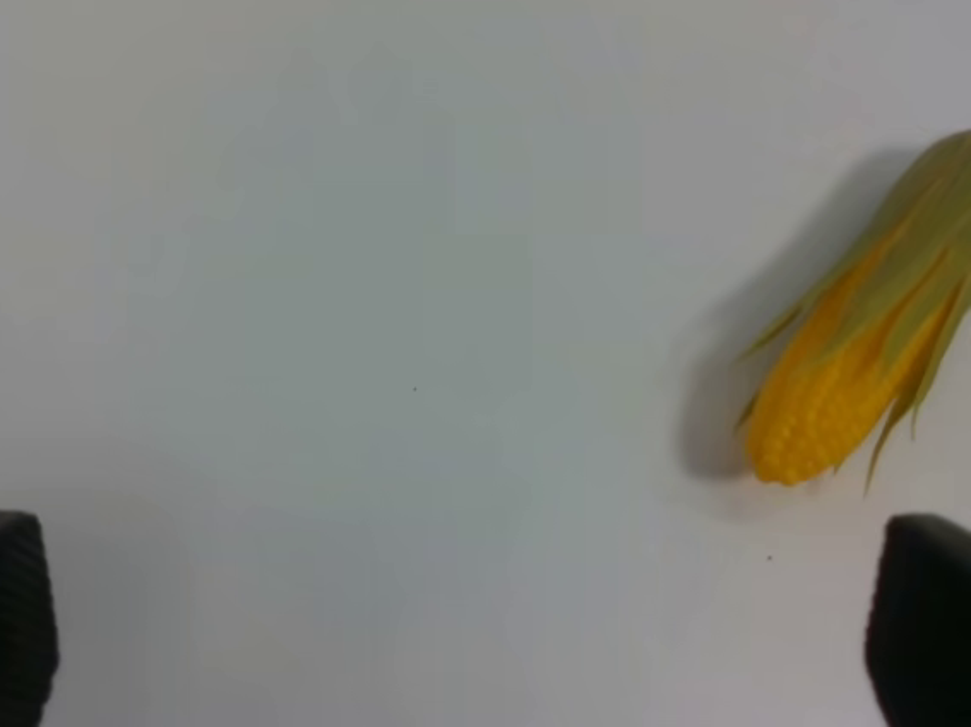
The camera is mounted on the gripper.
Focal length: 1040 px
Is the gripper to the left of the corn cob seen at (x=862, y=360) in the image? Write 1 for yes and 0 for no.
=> 1
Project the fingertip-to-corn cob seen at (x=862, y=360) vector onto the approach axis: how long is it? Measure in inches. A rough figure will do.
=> 9 inches
